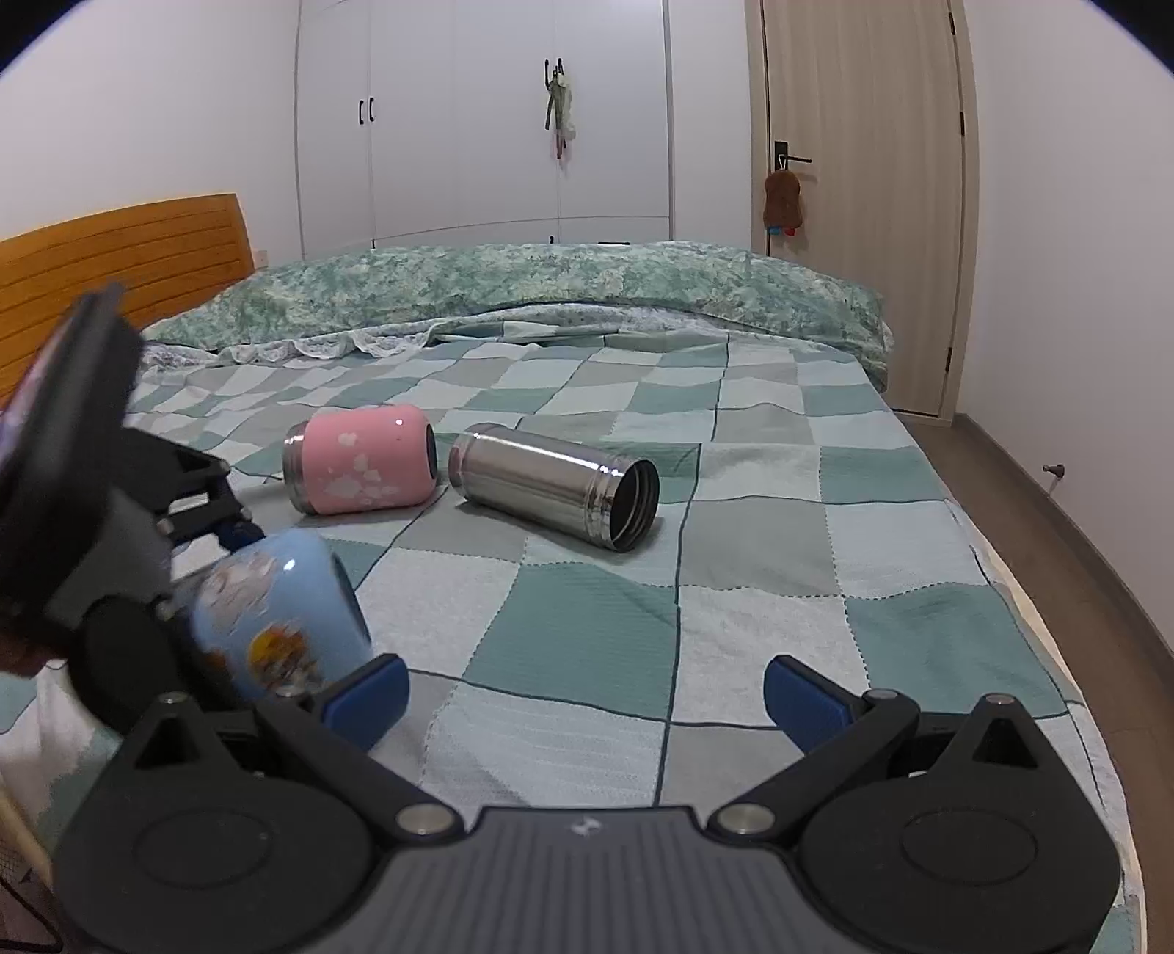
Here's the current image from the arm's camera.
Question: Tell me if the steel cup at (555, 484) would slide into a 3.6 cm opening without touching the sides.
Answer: Nope

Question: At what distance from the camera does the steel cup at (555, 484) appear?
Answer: 36 cm

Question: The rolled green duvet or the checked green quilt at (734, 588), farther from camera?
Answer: The rolled green duvet

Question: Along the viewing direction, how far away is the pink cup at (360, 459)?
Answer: 39 cm

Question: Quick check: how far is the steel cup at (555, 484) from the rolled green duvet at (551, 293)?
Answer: 67 cm

